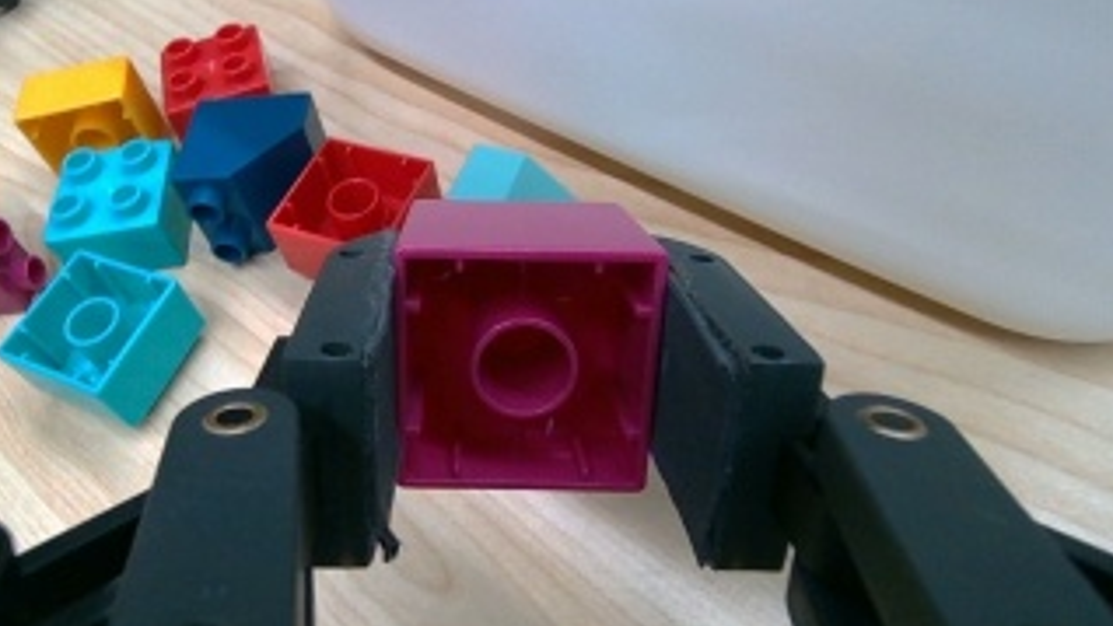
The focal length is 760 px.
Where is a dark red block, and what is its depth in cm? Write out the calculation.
Position in the image: (358, 187)
Opposite edges: (275, 236), (407, 157)
Size in the image = sqrt((407 - 275)**2 + (236 - 157)**2) = 154 px
True size ~ 3.8 cm
Distance = focal length * true size / size in the image = 760 * 3.8 / 154 = 18.8 cm
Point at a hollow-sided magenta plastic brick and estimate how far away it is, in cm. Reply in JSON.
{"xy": [526, 278], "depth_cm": 9.5}
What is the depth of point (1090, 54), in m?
0.108
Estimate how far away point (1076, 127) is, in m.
0.117
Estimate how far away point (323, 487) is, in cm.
7.7
